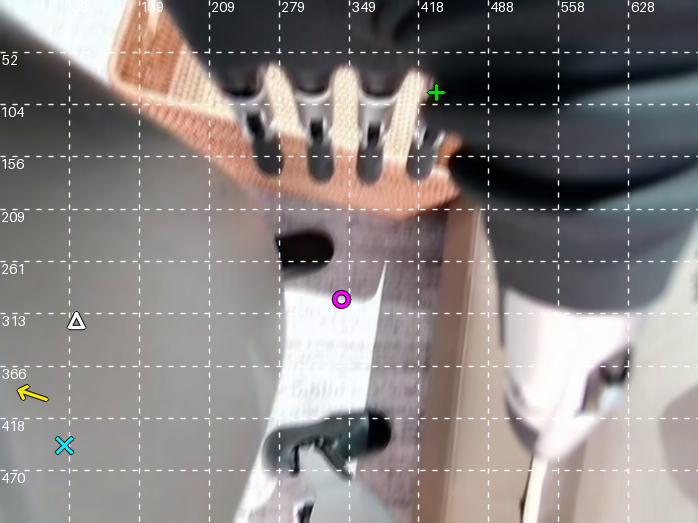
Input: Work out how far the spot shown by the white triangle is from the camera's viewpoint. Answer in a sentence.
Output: It's roughly 8.7 centimetres from the lens.
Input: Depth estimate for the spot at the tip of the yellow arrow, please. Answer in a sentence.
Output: The spot at the tip of the yellow arrow sits about 7.4 centimetres away.
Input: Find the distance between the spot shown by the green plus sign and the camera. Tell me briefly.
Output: Maybe 6.6 centimetres.
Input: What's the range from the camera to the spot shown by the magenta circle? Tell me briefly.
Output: 61.4 centimetres, roughly.
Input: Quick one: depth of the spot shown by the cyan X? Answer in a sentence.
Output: The spot shown by the cyan X sits about 8.5 centimetres away.
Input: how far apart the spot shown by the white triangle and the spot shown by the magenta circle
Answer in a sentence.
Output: I'd say 53.0 centimetres.
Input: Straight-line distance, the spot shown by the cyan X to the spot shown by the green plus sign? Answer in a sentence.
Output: It comes to 12.0 centimetres.
